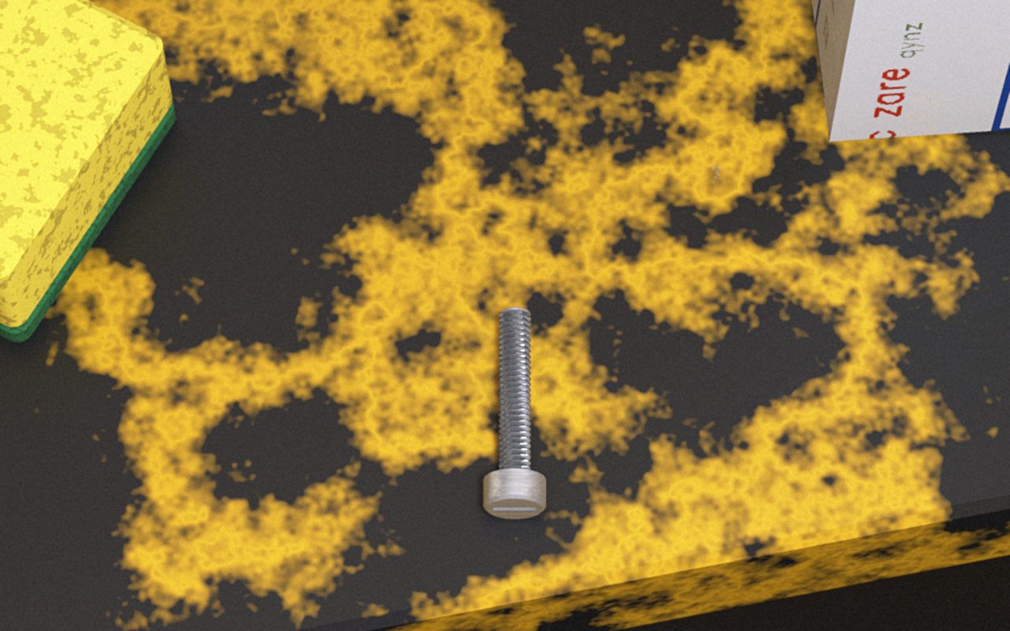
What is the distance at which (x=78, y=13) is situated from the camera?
25.75 inches

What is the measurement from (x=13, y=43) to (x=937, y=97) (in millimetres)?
172

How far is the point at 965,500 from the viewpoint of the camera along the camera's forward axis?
25.53 inches

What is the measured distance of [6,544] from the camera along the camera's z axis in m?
0.65

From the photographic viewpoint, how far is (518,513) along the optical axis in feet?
2.11

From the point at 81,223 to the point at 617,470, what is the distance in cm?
11.0

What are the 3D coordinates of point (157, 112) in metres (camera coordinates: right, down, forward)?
(-0.066, -0.038, 0.667)

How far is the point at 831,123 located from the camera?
0.67m

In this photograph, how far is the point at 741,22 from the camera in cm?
68.9

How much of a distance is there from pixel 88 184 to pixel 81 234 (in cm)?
1.3

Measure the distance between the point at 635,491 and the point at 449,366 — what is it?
43 mm

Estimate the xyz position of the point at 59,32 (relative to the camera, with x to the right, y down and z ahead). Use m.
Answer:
(-0.082, -0.052, 0.652)

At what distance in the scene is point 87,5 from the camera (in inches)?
25.79

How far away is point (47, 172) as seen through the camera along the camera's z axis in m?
0.64
